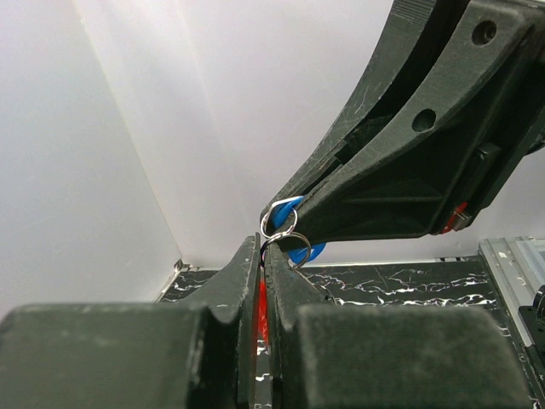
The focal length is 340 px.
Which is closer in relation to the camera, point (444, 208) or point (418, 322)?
point (418, 322)

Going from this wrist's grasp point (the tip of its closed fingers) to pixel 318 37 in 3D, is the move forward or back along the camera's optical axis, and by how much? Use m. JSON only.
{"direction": "forward", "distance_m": 0.429}

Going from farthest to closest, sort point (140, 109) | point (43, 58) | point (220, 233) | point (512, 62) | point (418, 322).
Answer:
point (220, 233), point (140, 109), point (43, 58), point (512, 62), point (418, 322)

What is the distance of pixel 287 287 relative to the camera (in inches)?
3.58

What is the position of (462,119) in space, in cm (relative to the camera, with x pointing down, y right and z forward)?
(-3.2, 7.1, 12.0)

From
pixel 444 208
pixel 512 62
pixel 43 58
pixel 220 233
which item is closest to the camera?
pixel 512 62

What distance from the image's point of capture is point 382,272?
693 millimetres

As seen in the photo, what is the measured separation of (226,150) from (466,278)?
0.54 metres

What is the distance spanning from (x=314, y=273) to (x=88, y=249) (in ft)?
1.59

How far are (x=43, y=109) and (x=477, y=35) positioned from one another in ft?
2.33

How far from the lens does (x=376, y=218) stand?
0.15 meters

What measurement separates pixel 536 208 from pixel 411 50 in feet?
2.25

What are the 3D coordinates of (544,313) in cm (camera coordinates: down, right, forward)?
(13.3, 34.6, 41.0)

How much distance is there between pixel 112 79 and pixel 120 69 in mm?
35

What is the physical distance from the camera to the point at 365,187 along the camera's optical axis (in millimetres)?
138

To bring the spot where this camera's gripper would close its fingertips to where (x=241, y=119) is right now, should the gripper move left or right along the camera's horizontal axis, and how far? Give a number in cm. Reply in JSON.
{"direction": "left", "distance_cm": 5.0}

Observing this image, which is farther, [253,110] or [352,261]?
[352,261]

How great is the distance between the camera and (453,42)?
0.349 feet

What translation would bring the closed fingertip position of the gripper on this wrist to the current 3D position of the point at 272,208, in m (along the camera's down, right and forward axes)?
(-0.018, 0.005, 0.001)

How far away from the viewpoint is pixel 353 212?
0.15 m

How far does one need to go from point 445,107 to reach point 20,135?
0.68m

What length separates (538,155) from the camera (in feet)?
1.91

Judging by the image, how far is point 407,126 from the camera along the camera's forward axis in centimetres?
11.9

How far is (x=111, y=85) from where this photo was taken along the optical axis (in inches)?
29.30

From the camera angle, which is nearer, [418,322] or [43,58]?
[418,322]

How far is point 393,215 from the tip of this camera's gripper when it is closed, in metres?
0.06

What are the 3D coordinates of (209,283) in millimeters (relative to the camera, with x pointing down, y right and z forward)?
(22, -16, 94)
